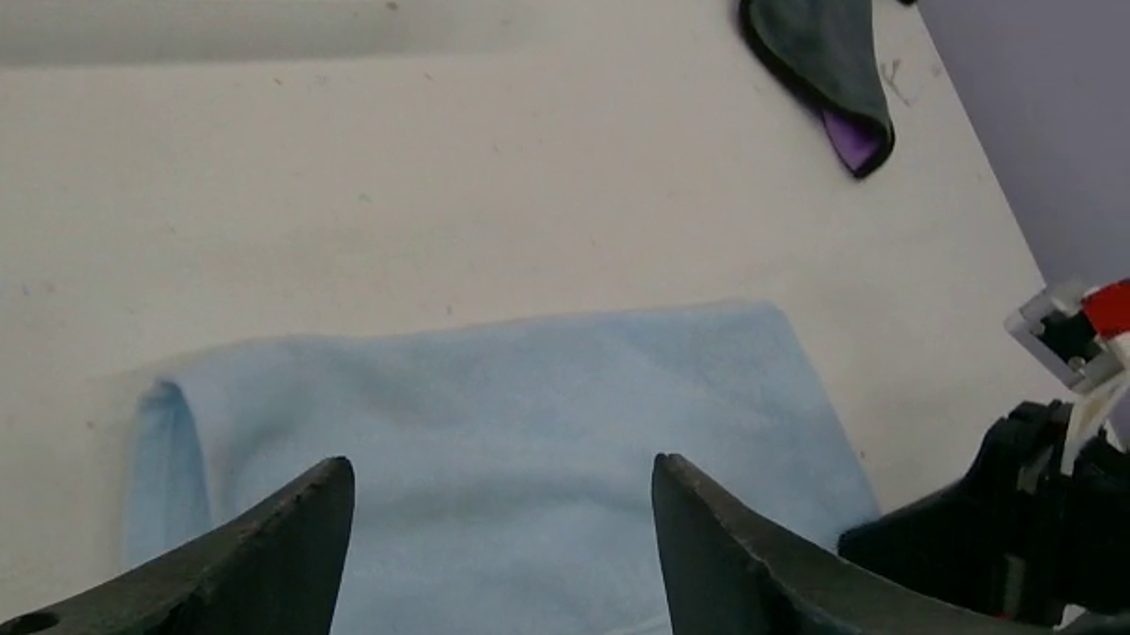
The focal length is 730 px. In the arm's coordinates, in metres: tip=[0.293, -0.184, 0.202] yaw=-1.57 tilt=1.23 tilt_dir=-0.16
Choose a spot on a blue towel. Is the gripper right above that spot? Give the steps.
Blue towel: pixel (501, 587)
Going straight down, the gripper lands at: (334, 543)
Offset right in the picture ≈ 0.078 m
Offset up in the picture ≈ -0.017 m
Picture right, in the arm's axes = (cos(yaw), sin(yaw)) = (cos(-1.57), sin(-1.57)) = (0.001, -1.000)
Picture up, in the arm's axes = (-sin(yaw), cos(yaw)) = (1.000, 0.001)
Move = offset right × picture right + offset up × picture up = 0.078 × (0.001, -1.000) + (-0.017) × (1.000, 0.001) = (-0.017, -0.078) m
Goal = tip + move = (0.293, -0.184) + (-0.017, -0.078) = (0.276, -0.262) m
Distance to move = √((-0.017)² + (-0.078)²) = 0.080 m
Lined up (within 0.02 m)? 0.080 ≥ 0.02, so no
